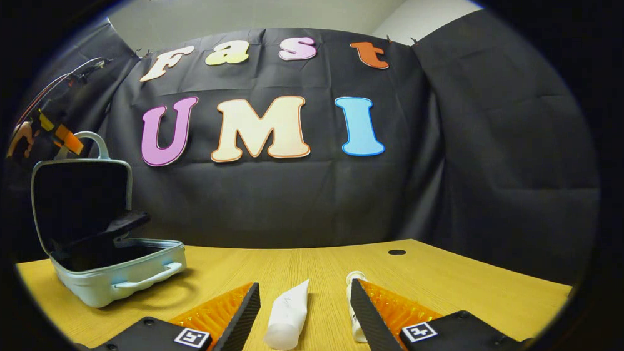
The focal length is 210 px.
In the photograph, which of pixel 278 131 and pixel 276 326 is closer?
pixel 276 326

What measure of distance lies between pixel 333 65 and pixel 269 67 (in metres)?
0.343

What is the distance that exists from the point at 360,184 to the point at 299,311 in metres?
0.655

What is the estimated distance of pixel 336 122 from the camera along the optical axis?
85.6cm

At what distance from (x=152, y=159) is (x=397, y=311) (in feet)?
3.231

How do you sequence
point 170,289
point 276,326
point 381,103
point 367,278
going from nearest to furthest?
point 276,326 < point 170,289 < point 367,278 < point 381,103

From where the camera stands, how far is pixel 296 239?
71.4 centimetres

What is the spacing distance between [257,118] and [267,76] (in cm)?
30.4

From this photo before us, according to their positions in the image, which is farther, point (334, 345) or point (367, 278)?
point (367, 278)

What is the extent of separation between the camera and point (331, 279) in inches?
15.22

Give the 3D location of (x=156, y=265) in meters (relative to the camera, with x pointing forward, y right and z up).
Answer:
(0.261, -0.302, -0.187)

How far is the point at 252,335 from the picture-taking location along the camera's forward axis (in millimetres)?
172

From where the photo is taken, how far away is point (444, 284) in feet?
0.914

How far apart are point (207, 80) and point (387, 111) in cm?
93.5

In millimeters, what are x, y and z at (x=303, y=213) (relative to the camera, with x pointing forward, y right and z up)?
(742, -31, -160)

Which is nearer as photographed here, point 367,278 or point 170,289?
point 170,289

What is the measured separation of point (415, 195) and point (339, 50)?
1030 millimetres

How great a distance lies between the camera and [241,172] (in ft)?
2.375

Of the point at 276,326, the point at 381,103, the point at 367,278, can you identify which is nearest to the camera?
the point at 276,326

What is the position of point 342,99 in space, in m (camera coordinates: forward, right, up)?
(0.897, 0.147, 0.416)

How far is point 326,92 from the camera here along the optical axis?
0.891m

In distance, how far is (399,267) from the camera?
0.423 m

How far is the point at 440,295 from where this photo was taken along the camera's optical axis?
0.241 metres
